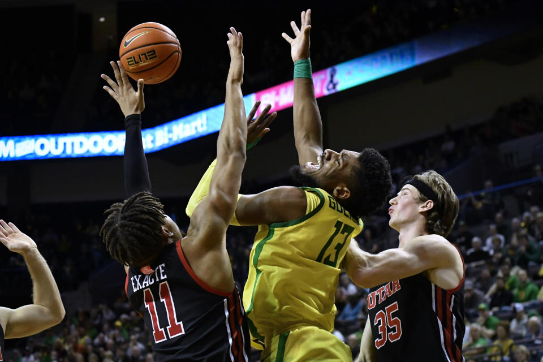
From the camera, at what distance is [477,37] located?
14695mm

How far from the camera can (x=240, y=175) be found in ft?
9.71

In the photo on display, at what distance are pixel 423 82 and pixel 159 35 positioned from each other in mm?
14802

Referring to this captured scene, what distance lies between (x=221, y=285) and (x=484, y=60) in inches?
622

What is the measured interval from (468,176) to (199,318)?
12.4m

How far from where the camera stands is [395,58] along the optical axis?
15664mm

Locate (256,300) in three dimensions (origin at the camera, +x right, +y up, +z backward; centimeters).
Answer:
(-7, -59, -320)

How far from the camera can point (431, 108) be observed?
1802 centimetres

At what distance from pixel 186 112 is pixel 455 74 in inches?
302

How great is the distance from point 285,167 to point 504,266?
12298mm

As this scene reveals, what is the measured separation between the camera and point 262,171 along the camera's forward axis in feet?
71.8

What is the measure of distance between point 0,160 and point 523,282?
15.3 meters

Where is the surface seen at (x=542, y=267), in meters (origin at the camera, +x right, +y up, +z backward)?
(4.02, -1.28, -9.56)

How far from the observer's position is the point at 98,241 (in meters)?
19.9

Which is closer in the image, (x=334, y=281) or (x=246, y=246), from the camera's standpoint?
(x=334, y=281)

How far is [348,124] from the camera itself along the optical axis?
20047 millimetres

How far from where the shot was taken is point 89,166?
2214cm

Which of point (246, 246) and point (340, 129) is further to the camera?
point (340, 129)

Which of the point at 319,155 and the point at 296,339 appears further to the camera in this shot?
the point at 319,155

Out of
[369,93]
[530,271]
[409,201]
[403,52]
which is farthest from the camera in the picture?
[369,93]

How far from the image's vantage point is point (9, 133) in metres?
19.2

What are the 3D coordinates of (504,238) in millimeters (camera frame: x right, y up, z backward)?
(3953, -975, -10945)

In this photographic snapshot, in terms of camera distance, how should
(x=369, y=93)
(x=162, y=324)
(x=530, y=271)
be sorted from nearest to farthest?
1. (x=162, y=324)
2. (x=530, y=271)
3. (x=369, y=93)
